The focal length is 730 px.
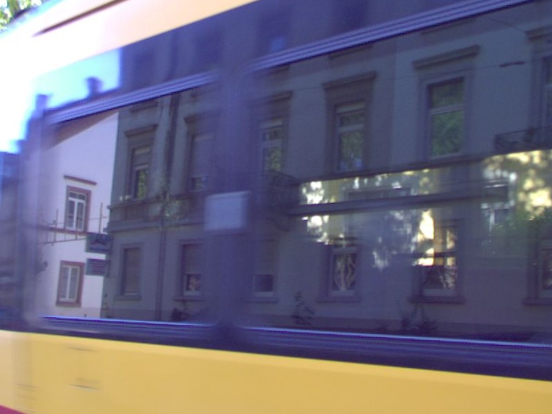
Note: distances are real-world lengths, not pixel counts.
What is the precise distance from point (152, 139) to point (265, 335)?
134 cm

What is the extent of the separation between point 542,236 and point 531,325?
0.33 metres

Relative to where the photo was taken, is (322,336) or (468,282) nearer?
(468,282)

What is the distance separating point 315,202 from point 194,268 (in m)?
1.37

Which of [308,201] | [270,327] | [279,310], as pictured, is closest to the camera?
[270,327]

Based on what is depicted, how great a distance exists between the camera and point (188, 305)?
14.0ft

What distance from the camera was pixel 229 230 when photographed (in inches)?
182

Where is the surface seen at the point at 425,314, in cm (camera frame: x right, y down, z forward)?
(56, 40, 278)

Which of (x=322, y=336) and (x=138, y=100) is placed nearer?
(x=322, y=336)

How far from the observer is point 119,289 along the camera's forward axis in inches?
151

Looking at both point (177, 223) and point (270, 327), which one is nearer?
point (270, 327)

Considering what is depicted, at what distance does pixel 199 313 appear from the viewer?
3823 millimetres

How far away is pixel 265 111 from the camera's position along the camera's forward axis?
514 cm

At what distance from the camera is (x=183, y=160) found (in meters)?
4.33

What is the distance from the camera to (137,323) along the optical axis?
3.71 metres

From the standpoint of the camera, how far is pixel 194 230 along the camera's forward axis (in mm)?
4371

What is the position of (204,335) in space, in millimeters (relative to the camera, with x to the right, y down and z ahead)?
(-330, 584, 3346)

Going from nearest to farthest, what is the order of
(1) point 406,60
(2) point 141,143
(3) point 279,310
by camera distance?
(1) point 406,60, (3) point 279,310, (2) point 141,143

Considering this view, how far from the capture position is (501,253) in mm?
2571

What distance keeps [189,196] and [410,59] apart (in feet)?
6.14

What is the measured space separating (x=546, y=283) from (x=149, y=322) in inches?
76.3

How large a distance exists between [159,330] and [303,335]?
92 cm

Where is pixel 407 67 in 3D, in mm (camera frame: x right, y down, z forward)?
(504, -520, 2914)
